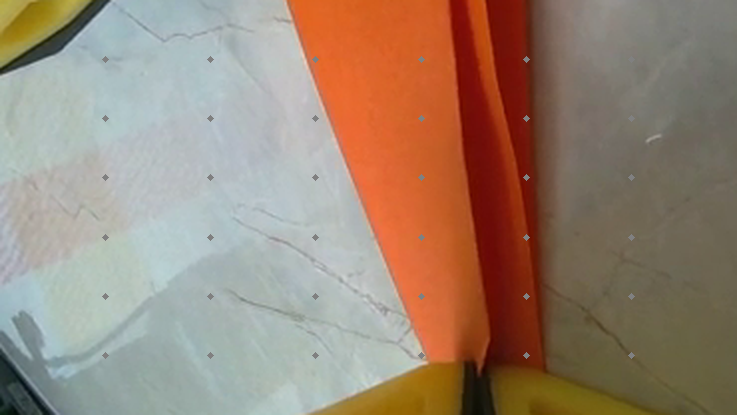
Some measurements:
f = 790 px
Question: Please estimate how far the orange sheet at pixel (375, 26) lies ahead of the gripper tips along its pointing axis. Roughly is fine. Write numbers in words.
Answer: one centimetre

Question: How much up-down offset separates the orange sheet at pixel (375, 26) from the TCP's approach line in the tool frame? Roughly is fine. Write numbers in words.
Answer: up by four centimetres

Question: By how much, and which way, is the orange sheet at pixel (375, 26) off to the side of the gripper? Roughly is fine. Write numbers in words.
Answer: left by one centimetre

